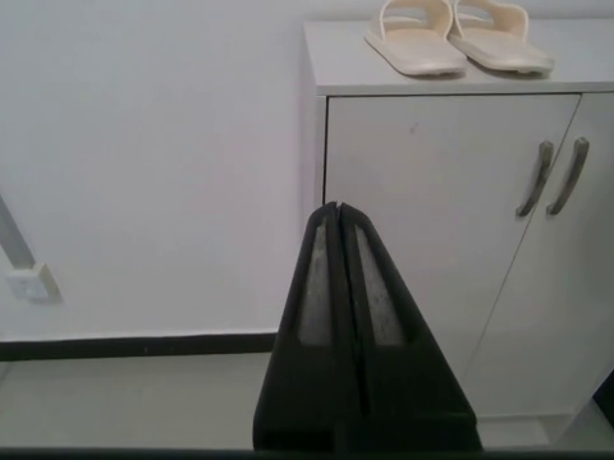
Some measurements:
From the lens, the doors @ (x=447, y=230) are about 53.1 cm away.
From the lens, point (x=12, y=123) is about 70.7 cm away.
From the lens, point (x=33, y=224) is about 82.1 cm away.
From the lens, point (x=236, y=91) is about 70.8 cm away.
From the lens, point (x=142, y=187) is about 79.3 cm away.
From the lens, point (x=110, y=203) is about 80.9 cm away.
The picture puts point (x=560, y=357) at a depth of 72.3 cm.
